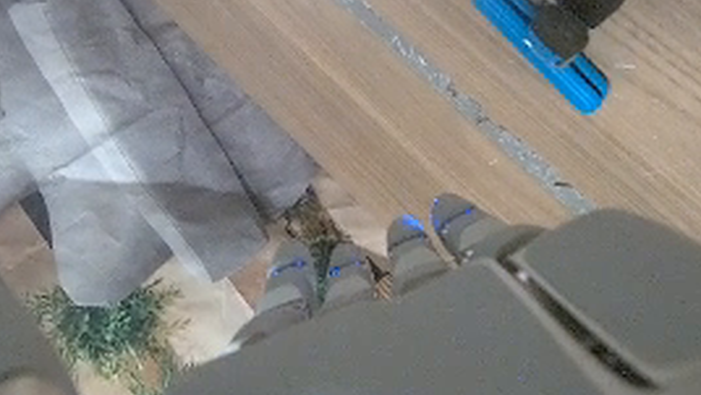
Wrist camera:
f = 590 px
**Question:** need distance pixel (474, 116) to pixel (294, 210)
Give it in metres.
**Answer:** Roughly 0.276 m.

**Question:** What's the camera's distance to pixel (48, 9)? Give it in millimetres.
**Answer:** Roughly 626 mm.

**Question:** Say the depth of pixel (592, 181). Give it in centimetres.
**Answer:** Roughly 33.3 cm.

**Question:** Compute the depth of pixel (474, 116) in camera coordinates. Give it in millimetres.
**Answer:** Roughly 368 mm.

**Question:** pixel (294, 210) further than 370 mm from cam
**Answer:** Yes.

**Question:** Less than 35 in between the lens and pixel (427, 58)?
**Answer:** Yes.

